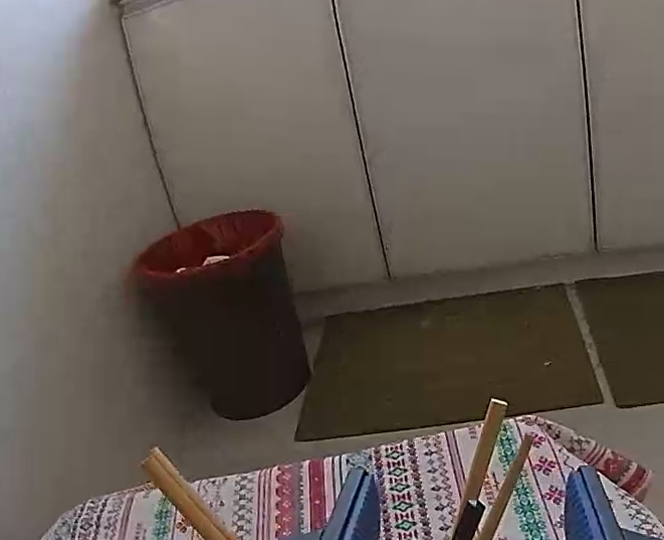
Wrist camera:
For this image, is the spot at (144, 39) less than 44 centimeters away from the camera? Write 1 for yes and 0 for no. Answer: 0
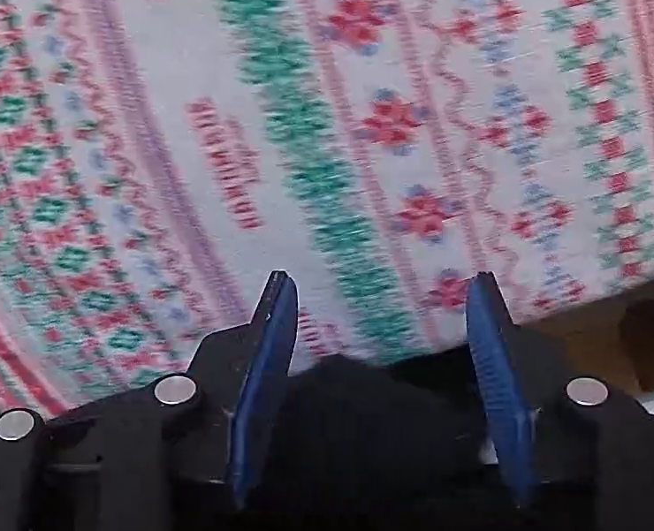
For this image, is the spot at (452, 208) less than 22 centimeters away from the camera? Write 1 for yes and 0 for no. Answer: 1
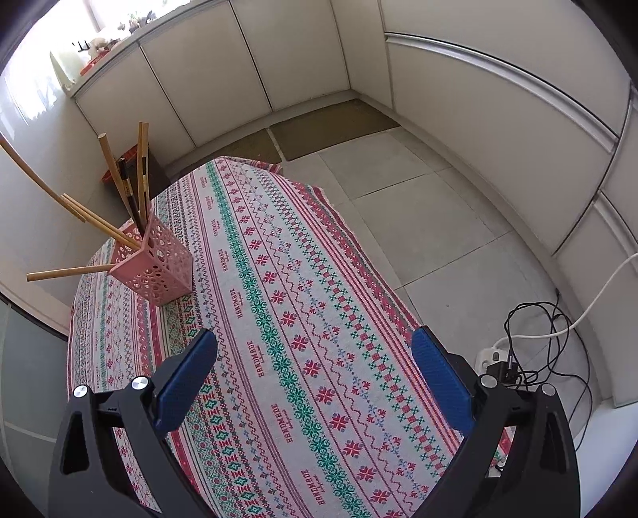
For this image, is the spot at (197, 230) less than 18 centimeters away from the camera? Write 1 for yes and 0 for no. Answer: 0
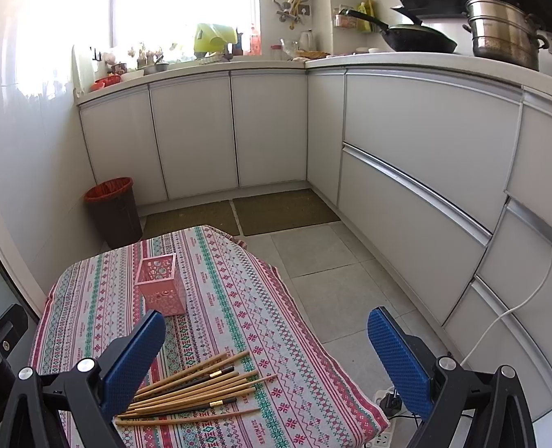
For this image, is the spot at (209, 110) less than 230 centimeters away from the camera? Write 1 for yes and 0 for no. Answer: 1
